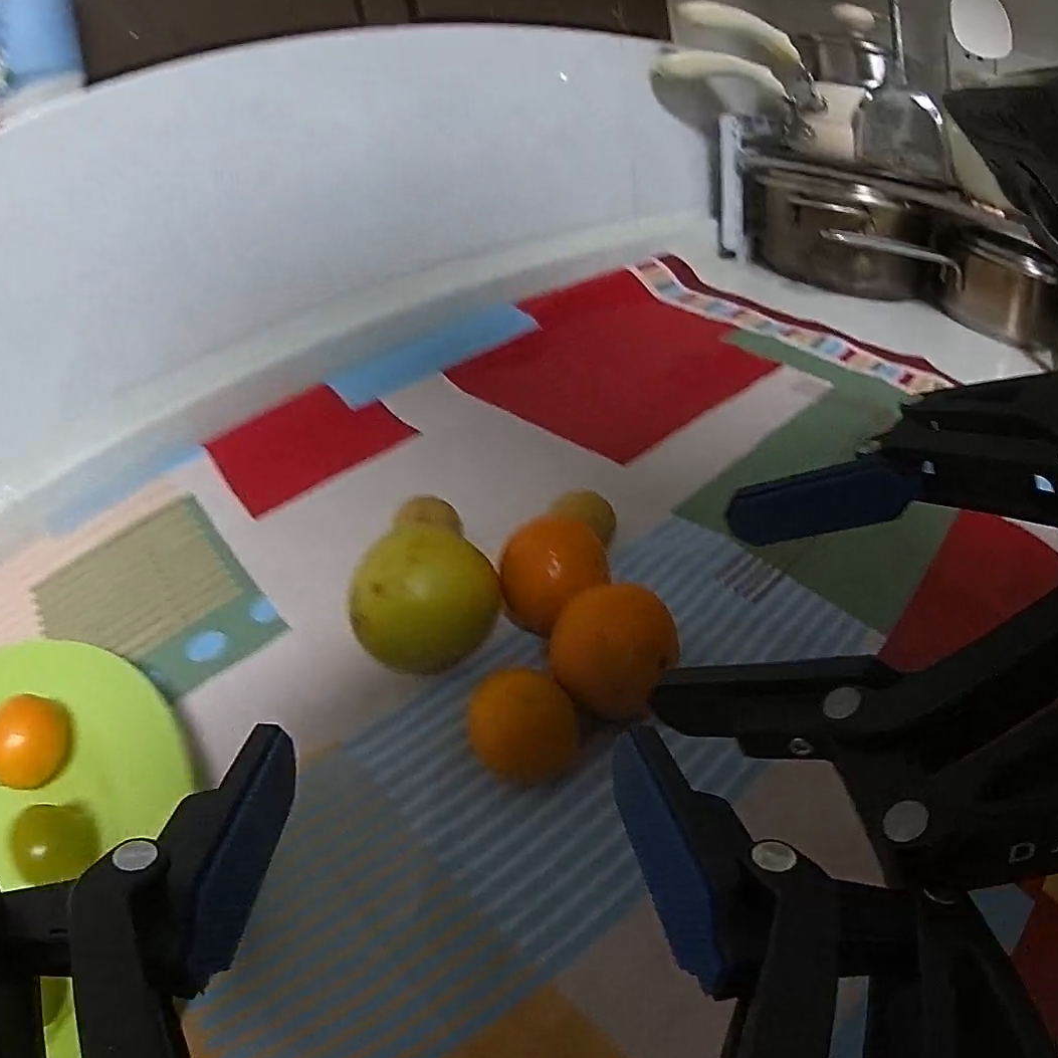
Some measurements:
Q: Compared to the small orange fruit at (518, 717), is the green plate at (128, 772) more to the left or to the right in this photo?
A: Left.
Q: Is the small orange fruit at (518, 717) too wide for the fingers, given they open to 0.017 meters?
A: Yes.
